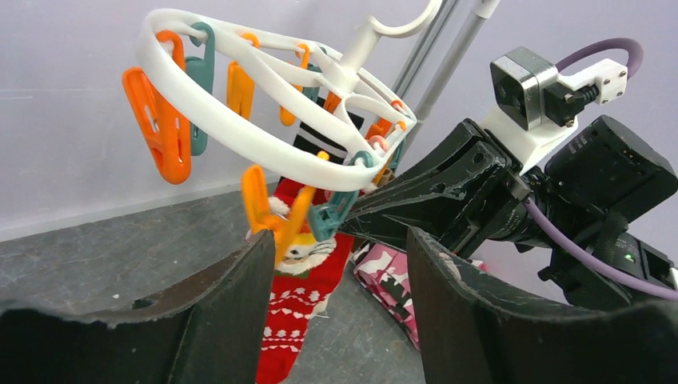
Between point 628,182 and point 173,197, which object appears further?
point 173,197

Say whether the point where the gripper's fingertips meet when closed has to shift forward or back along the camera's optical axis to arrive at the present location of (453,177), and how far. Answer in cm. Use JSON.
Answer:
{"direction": "forward", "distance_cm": 9.0}

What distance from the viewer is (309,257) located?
0.27 metres

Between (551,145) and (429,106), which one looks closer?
(551,145)

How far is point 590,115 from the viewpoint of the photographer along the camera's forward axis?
60.4 cm

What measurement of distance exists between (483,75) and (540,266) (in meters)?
0.42

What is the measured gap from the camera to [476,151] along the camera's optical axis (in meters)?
0.23

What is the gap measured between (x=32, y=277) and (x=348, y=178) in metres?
0.57

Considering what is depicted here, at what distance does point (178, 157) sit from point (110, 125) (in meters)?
0.43

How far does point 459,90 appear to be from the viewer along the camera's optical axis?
0.77 meters

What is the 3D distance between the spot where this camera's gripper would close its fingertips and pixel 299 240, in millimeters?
110

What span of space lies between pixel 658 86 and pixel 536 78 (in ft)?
1.68

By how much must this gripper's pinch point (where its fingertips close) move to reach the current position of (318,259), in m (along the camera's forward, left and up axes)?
(0.132, 0.019, -0.035)

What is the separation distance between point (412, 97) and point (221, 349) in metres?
0.85

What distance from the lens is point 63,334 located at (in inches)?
1.53

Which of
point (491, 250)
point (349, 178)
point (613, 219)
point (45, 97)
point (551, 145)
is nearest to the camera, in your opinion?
point (349, 178)

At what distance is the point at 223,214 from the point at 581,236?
0.60 meters

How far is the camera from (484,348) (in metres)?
0.06

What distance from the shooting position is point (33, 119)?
1.484ft

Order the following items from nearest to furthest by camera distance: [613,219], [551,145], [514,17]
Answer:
[551,145]
[613,219]
[514,17]

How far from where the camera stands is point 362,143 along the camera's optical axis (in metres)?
0.19

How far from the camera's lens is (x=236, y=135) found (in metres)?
0.12

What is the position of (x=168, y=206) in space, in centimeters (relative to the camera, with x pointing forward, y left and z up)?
(65.9, 33.8, -2.5)

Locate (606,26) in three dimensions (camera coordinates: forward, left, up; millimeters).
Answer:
(565, -432, 276)

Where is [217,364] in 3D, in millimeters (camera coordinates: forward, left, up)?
(77, 28, -38)

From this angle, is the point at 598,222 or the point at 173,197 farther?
the point at 173,197

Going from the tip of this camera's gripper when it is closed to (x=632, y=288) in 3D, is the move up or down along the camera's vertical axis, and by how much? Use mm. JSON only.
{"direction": "down", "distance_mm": 52}
